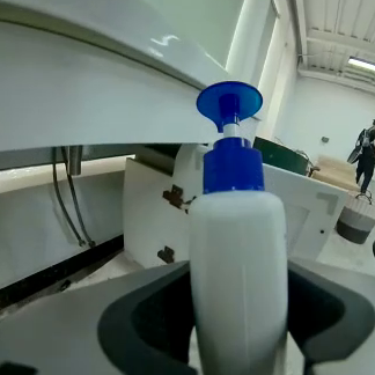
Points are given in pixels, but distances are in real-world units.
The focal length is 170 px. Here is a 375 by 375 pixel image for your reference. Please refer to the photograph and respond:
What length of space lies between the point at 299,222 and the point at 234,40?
5.742 feet

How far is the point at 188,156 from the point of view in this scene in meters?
0.35

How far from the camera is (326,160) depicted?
71.45 inches

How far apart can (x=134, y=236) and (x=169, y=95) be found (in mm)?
450

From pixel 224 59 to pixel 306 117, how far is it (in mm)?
3413

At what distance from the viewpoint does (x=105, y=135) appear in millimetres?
176

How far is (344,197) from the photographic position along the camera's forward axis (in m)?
0.20

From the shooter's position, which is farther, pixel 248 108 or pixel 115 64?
pixel 115 64

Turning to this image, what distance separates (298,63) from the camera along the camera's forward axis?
3089mm

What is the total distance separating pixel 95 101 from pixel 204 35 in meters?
1.29

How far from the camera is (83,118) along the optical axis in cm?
15.1

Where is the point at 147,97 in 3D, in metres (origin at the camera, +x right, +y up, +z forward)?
(-0.050, 0.102, 0.193)

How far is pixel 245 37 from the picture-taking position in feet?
4.02

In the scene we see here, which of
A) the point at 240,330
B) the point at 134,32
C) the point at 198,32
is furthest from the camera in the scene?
the point at 198,32

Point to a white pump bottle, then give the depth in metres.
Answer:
(237,280), 0.073 metres

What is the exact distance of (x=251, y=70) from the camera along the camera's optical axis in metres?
1.39

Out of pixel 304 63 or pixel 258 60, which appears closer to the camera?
pixel 258 60

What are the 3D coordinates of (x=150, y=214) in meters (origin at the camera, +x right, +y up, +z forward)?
(-0.100, -0.071, 0.475)
